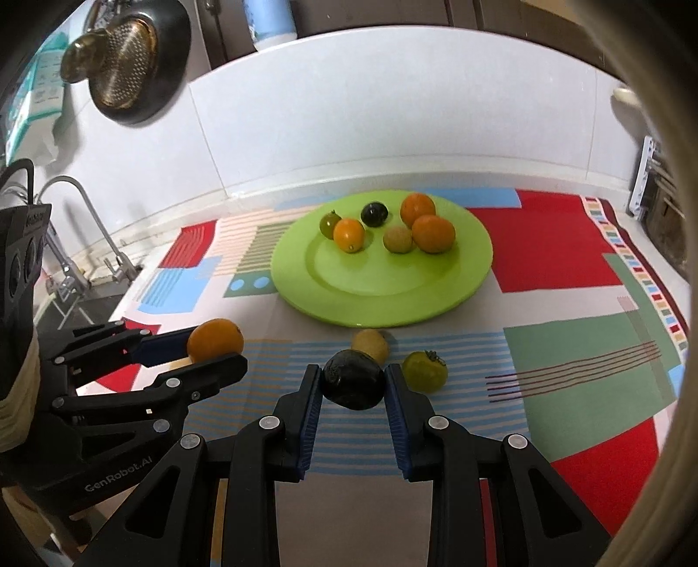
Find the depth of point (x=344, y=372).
Around 4.1 in.
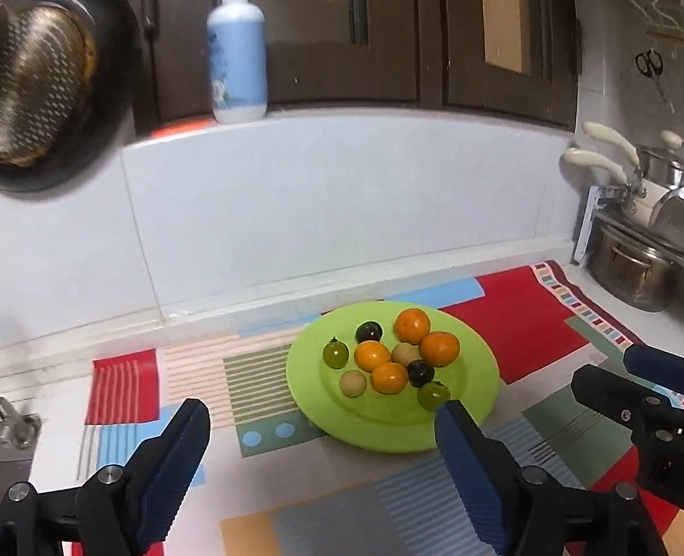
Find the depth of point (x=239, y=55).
Around 11.2 in.
